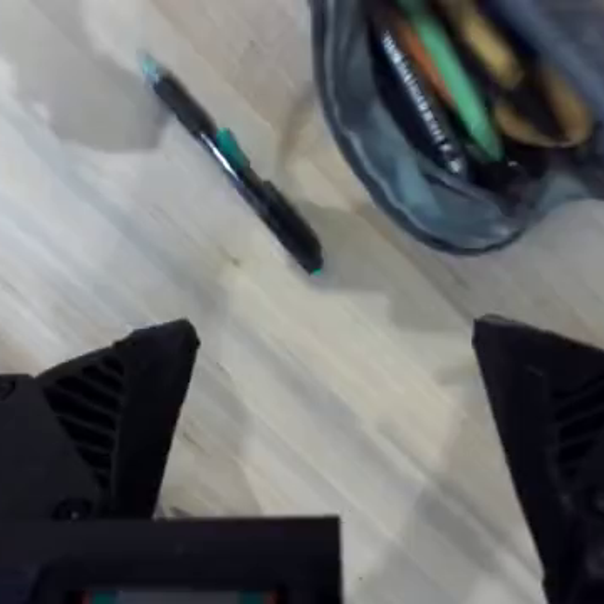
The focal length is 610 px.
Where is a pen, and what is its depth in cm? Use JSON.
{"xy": [259, 192], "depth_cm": 32.9}
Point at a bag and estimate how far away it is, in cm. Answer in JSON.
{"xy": [467, 217], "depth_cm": 25.7}
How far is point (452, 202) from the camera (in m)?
0.258
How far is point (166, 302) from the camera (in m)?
0.377
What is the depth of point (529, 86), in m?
0.250
